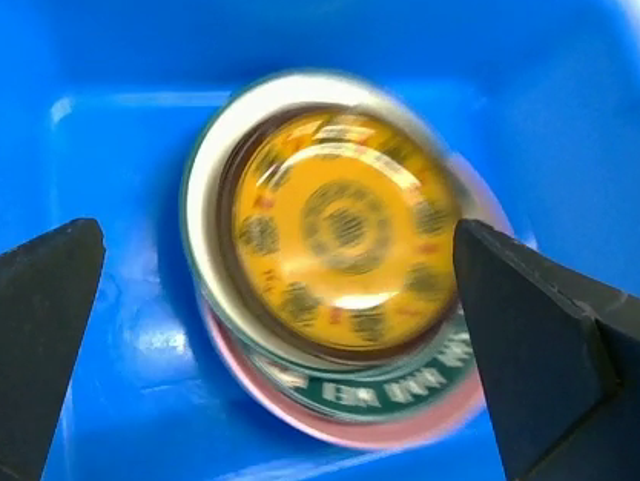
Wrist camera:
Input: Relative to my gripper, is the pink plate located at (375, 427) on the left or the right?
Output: Pretty sure it's right.
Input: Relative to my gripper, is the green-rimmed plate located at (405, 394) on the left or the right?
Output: Pretty sure it's right.
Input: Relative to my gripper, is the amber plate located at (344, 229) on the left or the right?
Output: Pretty sure it's right.
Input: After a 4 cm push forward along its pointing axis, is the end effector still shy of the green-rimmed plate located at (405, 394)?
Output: No.
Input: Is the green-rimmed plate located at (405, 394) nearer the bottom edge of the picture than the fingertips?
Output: Yes.
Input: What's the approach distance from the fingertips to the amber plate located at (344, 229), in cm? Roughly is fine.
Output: Roughly 12 cm ahead of the tips.
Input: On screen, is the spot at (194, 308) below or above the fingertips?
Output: The spot at (194, 308) appears below the fingertips in the image.
